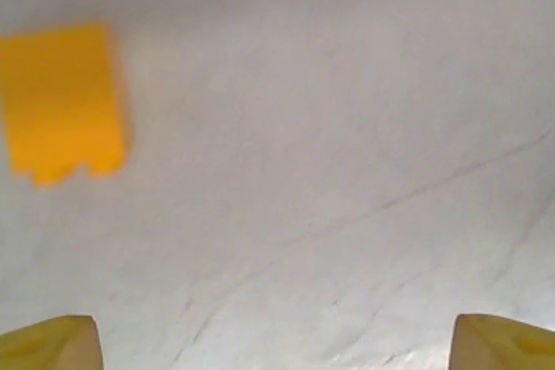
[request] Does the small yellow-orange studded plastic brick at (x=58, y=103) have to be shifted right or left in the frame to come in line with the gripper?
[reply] right
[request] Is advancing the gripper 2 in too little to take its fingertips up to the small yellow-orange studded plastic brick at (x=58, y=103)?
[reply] yes
